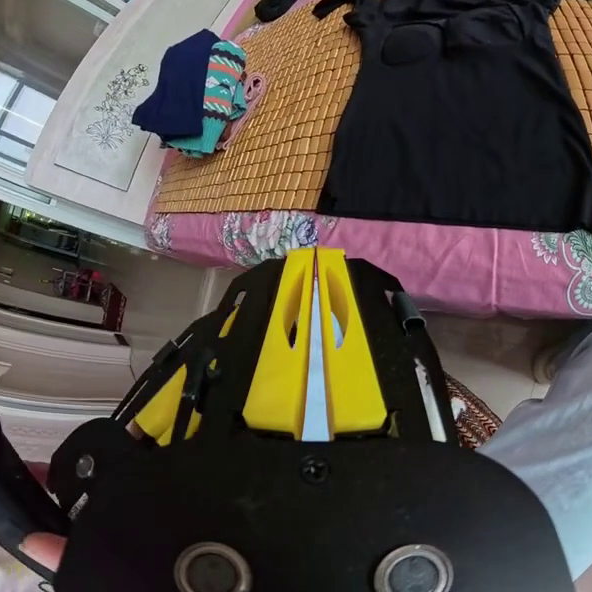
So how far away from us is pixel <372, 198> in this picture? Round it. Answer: 14 in
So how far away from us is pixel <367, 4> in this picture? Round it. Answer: 15 in
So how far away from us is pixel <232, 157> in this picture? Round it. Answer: 24 in
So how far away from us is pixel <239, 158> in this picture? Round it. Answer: 23 in
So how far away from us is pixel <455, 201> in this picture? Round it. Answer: 11 in
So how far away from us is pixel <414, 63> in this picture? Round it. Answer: 13 in
